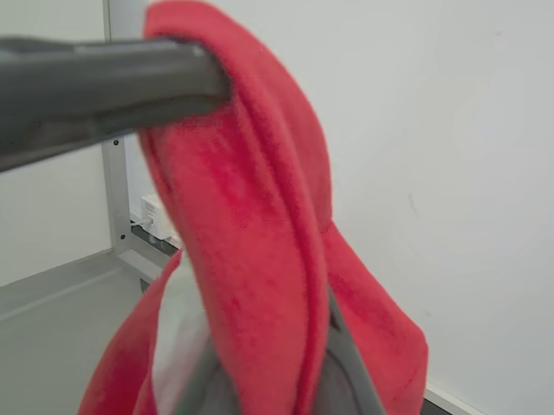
> What's the z-distance of the spot at pixel column 46, row 213 from the camera, in centimeters? Number only.
78.9
> How far away from the viewer does the spot at pixel column 28, row 346 sit, in centimeters? Number only.
74.2
> Report the depth value at the spot at pixel column 299, row 5. Answer in centimeters. Number only.
64.1
